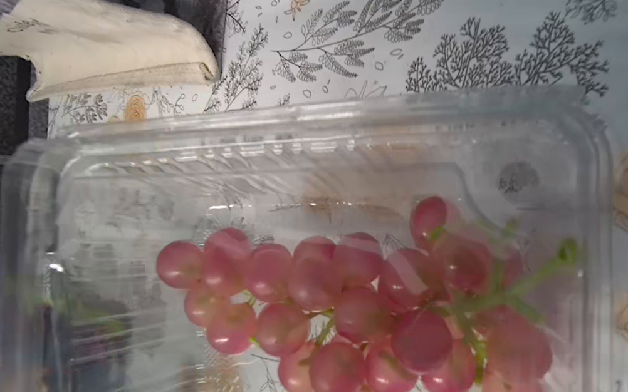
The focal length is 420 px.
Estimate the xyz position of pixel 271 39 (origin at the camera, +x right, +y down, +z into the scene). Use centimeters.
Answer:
(-2.1, -8.2, 26.2)

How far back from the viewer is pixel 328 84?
0.226 meters

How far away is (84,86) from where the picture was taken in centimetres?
43.2

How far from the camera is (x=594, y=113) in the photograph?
0.135 m

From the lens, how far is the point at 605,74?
134 millimetres

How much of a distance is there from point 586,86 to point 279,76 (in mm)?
163

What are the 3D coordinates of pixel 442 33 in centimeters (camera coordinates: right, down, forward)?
(5.6, -6.4, 18.2)

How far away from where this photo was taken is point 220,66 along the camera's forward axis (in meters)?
0.297

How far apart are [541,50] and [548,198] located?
51 mm

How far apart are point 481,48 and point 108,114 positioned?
349mm

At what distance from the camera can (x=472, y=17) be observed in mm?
172

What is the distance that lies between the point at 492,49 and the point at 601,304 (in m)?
0.099

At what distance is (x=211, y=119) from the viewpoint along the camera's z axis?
295 mm

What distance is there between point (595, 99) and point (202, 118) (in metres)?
0.238

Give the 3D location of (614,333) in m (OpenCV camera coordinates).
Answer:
(0.099, 0.042, 0.121)

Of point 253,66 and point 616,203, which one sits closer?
point 616,203

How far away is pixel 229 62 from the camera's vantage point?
0.955 ft

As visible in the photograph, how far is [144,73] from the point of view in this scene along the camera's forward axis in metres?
0.354
